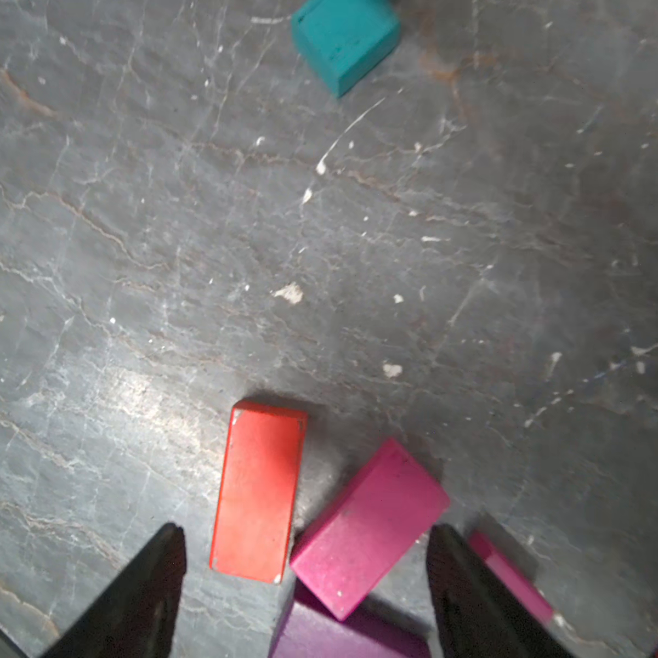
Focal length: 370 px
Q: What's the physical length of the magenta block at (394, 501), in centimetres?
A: about 6.0 centimetres
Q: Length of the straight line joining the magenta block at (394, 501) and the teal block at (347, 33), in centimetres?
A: about 16.2 centimetres
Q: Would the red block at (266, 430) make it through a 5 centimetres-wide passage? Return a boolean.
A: true
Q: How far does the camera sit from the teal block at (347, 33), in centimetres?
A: about 13.5 centimetres
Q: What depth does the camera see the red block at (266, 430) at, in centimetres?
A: about 14.0 centimetres
